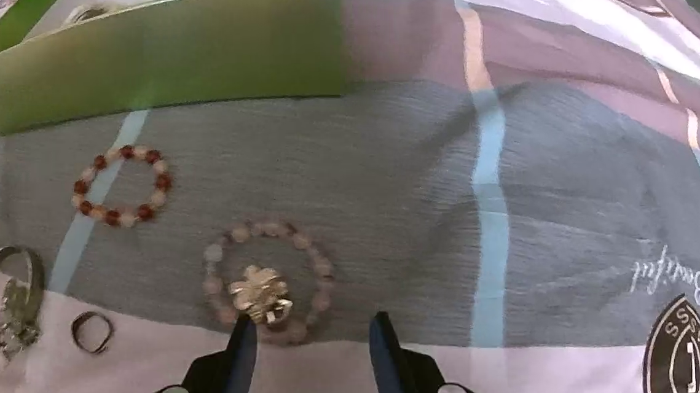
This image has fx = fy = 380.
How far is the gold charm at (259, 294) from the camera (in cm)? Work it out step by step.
True size ~ 2.4 cm
Edges: (244, 278), (285, 320)
Size in the image = sqrt((285 - 244)**2 + (320 - 278)**2) = 59 px
Distance = focal length * true size / size in the image = 380 * 2.4 / 59 = 15.5 cm
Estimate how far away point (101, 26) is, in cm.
15.0
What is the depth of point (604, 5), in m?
0.25
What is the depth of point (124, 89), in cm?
19.3
